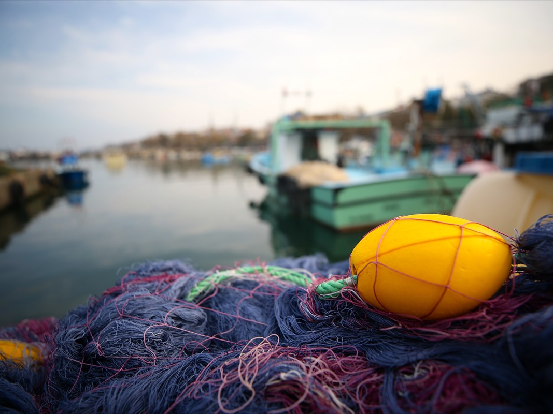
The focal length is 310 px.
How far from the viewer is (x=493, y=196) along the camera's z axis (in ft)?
13.5

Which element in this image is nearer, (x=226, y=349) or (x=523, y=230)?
(x=226, y=349)

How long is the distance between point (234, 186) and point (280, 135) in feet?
31.5

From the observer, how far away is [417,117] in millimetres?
7849

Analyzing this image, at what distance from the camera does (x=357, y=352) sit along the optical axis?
1.61 m

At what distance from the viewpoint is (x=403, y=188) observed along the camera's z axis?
763cm

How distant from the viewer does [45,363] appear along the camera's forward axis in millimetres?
2327

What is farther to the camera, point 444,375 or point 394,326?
point 394,326

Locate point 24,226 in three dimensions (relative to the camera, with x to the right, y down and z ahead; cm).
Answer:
(-908, 72, 1143)

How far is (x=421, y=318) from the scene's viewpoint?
60.4 inches

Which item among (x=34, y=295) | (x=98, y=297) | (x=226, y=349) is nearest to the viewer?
(x=226, y=349)

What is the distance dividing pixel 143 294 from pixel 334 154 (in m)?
10.6

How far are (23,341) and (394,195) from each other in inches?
287

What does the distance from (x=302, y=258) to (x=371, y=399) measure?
249cm

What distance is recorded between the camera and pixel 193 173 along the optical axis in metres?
32.3

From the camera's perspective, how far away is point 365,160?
16696 millimetres

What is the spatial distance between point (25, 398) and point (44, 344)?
2.90 feet

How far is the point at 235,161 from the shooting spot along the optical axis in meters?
50.6

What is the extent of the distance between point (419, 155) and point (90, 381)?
996 cm

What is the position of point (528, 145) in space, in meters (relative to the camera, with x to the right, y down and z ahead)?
(14.78, -3.63, 17.82)

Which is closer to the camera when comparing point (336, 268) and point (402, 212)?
point (336, 268)

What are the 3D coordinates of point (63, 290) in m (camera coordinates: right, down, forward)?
(-3.99, 1.57, 5.92)

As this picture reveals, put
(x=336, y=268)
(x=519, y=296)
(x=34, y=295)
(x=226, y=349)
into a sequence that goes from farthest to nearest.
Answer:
(x=34, y=295), (x=336, y=268), (x=226, y=349), (x=519, y=296)
